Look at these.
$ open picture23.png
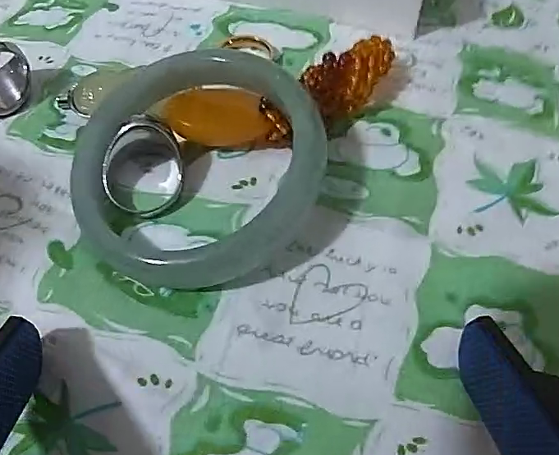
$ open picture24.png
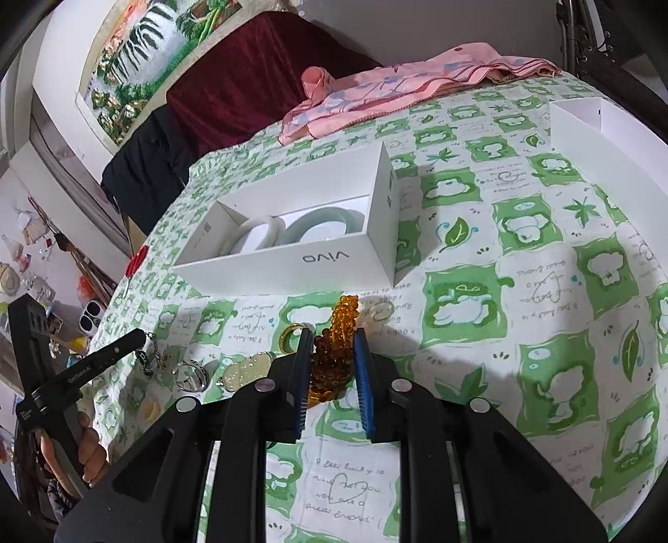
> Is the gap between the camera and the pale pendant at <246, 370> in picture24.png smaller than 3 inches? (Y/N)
N
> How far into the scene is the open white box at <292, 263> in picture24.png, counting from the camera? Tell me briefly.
Approximately 5.7 inches.
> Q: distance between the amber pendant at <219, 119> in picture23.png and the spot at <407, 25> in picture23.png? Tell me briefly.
~3.4 inches
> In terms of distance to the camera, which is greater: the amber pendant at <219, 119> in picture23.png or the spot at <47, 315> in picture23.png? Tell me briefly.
That would be the amber pendant at <219, 119> in picture23.png.
